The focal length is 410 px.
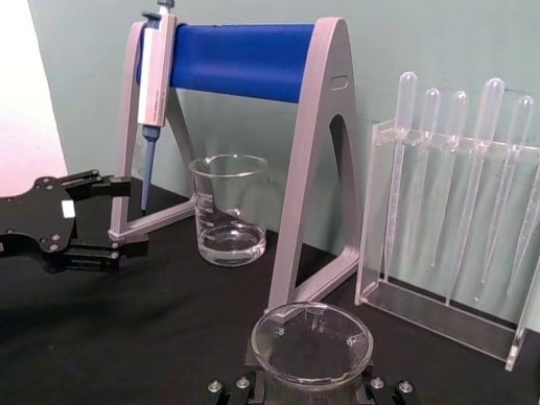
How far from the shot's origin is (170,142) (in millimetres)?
699

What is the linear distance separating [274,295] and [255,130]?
10.08 inches

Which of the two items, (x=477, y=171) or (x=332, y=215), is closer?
(x=477, y=171)

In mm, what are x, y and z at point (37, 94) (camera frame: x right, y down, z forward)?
(-523, -243, 954)

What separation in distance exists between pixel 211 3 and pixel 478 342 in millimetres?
506

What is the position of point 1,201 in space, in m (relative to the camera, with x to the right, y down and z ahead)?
(-0.207, 0.000, 0.325)

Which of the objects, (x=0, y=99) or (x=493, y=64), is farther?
(x=0, y=99)

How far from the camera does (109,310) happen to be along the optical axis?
416 mm

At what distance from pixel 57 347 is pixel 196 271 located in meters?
0.16

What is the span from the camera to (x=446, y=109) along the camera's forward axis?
33.2 cm

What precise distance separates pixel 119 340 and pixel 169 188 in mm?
399

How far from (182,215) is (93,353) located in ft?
0.95

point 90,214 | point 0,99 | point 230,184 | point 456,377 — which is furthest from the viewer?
point 0,99

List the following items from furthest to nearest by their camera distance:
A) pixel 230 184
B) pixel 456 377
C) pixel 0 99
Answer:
pixel 0 99
pixel 230 184
pixel 456 377

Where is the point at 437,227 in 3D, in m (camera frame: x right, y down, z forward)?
(0.172, 0.025, 0.415)

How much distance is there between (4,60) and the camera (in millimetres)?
893

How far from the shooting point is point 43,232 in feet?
1.02

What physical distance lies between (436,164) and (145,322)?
0.32 metres

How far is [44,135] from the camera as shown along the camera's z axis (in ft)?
3.24

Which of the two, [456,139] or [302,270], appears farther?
[302,270]

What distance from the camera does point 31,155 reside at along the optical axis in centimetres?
98.0

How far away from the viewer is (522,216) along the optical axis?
356 millimetres

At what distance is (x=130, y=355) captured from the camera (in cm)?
35.5
